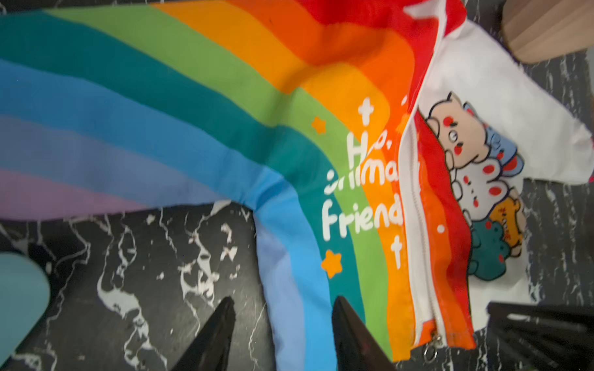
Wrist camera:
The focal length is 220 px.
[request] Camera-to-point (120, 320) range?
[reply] approx. 0.154 metres
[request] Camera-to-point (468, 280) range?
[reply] approx. 0.283 metres
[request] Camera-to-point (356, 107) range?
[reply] approx. 0.197 metres
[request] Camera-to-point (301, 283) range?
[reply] approx. 0.192 metres
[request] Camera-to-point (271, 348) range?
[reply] approx. 0.195 metres
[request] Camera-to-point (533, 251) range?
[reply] approx. 0.358 metres
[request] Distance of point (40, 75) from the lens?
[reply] approx. 0.135 metres
